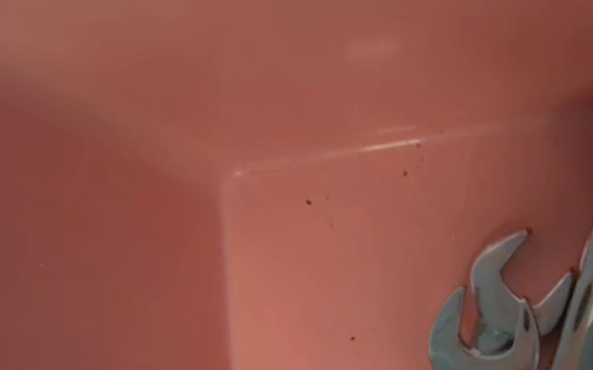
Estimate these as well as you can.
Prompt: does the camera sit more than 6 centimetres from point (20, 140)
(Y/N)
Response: Y

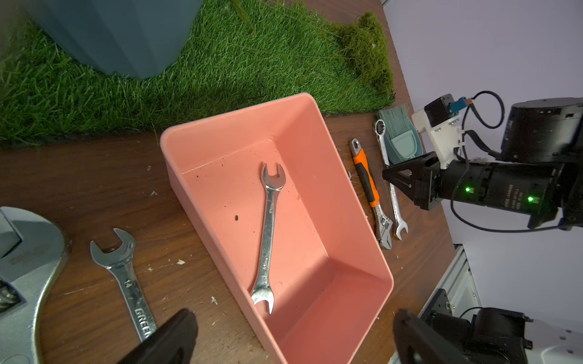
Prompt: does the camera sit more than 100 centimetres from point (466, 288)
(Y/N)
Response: N

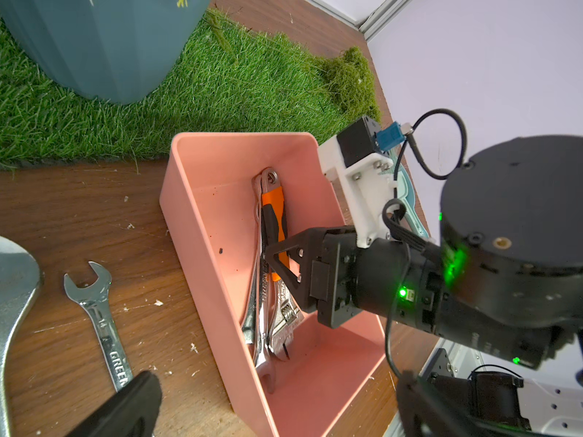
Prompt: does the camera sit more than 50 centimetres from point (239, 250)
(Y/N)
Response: N

